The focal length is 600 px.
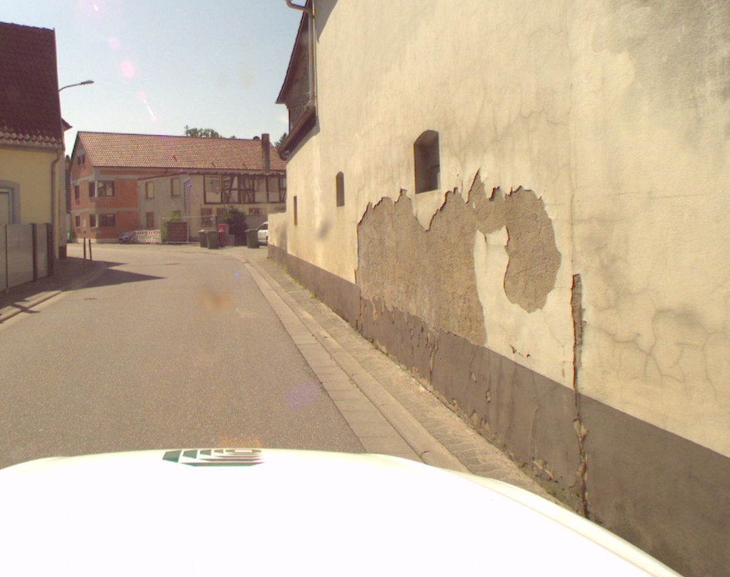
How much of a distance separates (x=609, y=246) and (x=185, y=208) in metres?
43.9

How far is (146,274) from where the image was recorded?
1698 centimetres

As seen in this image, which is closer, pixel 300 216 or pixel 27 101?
pixel 300 216

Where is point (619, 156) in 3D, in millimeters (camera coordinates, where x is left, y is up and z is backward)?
(-1005, 558, -2854)

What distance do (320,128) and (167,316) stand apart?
4.06 meters

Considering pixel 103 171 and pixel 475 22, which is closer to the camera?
pixel 475 22

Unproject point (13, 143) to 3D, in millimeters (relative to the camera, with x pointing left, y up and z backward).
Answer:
(9914, 3981, -15011)

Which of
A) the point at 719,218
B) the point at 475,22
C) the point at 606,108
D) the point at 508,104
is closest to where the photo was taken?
the point at 719,218

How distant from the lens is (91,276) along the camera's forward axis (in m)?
17.1

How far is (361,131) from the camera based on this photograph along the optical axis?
7.33 m

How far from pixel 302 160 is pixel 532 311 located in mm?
9790

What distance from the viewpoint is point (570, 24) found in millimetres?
3053

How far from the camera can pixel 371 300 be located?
7.37 meters

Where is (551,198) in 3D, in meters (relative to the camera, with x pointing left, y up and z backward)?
(-0.88, 0.47, -3.37)

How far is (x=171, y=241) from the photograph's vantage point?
42.4 metres

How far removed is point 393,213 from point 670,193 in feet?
12.1

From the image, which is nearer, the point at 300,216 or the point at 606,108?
the point at 606,108

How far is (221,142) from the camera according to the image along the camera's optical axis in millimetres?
61580

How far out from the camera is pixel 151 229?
46056 mm

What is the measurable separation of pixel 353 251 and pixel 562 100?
5.10 meters

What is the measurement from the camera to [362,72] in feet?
23.5

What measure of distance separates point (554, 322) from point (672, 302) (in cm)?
80

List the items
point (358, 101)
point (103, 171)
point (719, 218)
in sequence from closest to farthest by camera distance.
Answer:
point (719, 218)
point (358, 101)
point (103, 171)
